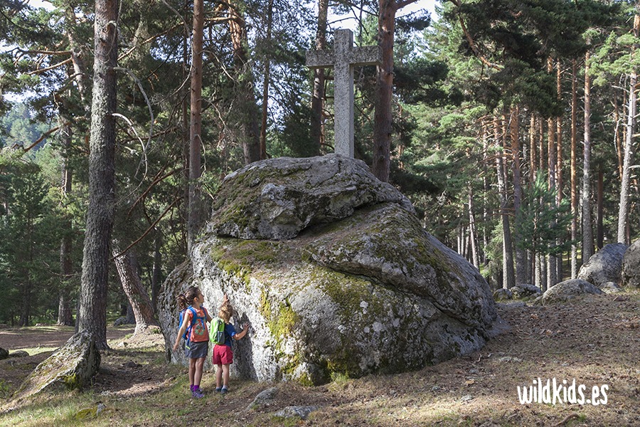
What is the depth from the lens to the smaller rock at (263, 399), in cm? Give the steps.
Edges: (248, 404), (278, 391)
Actual size across the line of sight ≈ 36.6 cm
Apparent size = √((278 - 248)² + (404 - 391)²) = 33 px
Focal length ≈ 500 px
Distance = focal length · actual size / apparent size = 500 · 36.6 / 33 = 554.5 cm
